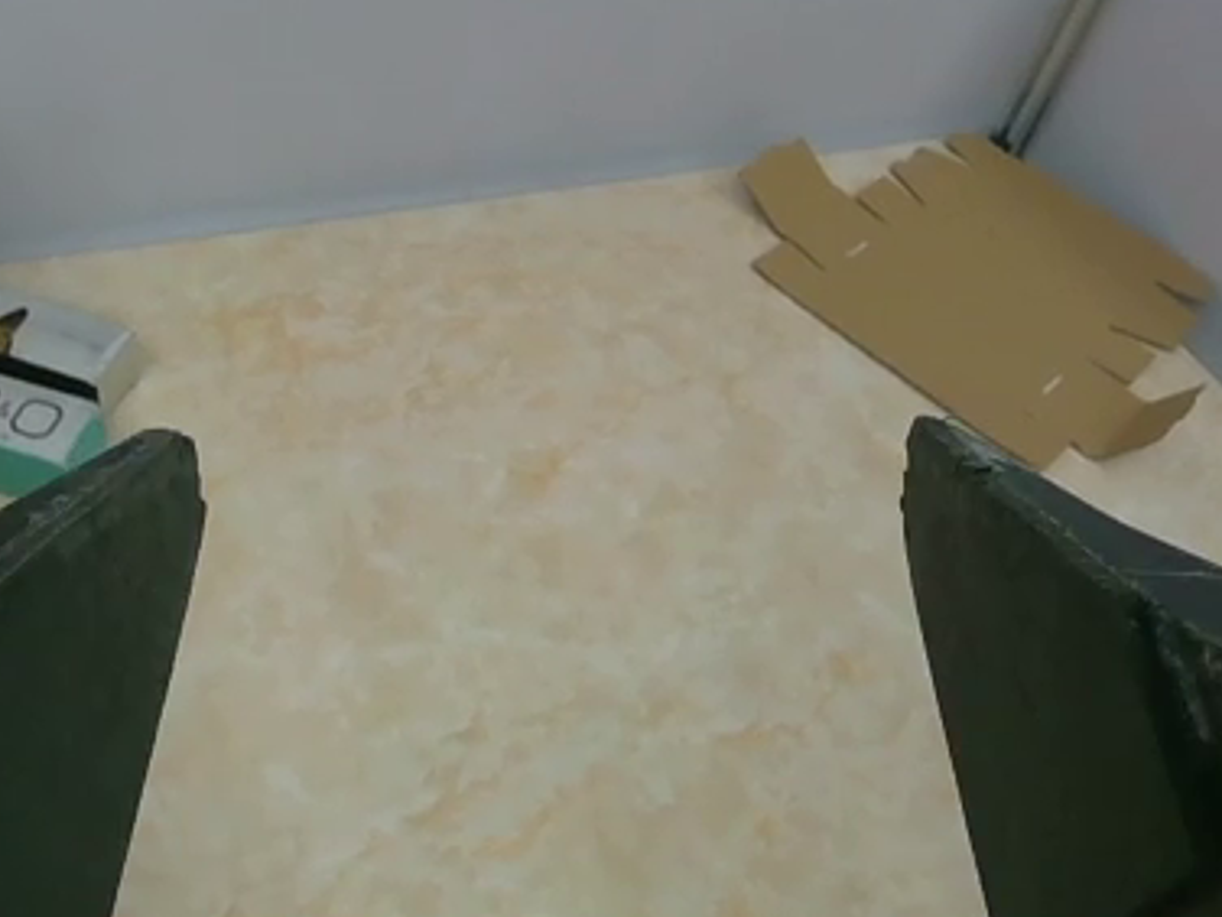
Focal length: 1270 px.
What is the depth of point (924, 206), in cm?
104.5
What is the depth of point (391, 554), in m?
0.714
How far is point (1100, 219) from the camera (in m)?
1.072
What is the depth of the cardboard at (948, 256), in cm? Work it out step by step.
Real size ≈ 35.4 cm
Endpoints: (784, 147), (1182, 412)
Size in pixels = √((1182 - 784)² + (412 - 147)²) = 478 px
Distance = focal length · real size / size in pixels = 1270 · 35.4 / 478 = 94.1 cm
